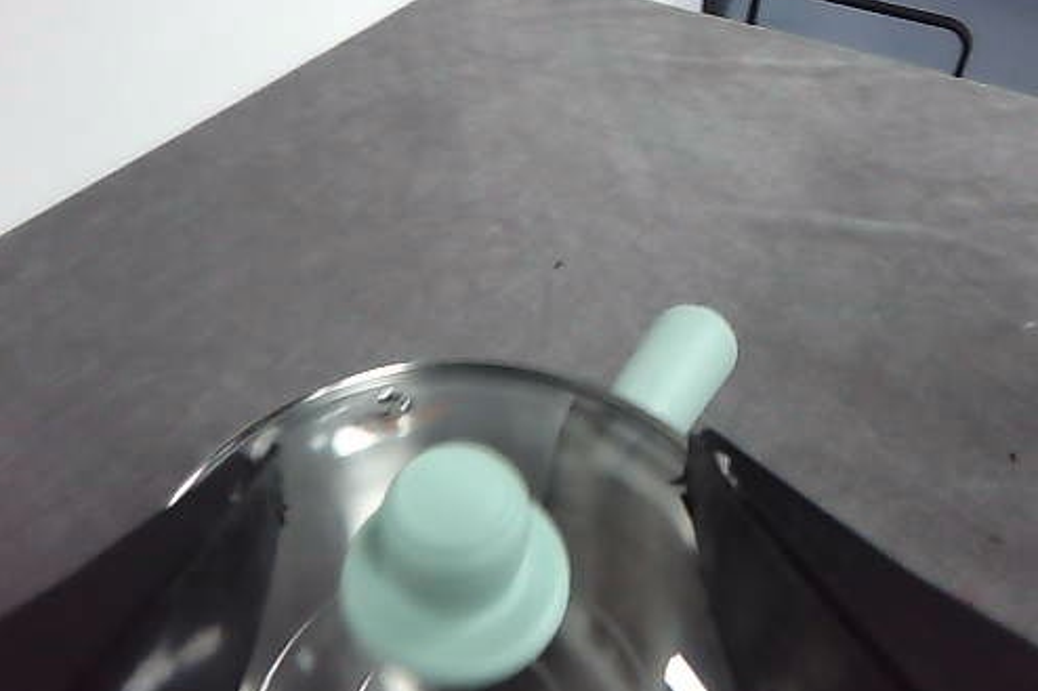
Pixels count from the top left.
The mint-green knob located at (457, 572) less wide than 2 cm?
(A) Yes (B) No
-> B
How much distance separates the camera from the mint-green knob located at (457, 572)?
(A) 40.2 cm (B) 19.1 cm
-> B
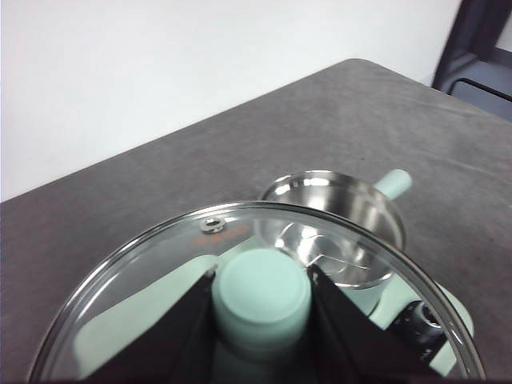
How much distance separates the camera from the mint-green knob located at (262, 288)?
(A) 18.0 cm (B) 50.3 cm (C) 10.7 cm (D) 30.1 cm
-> C
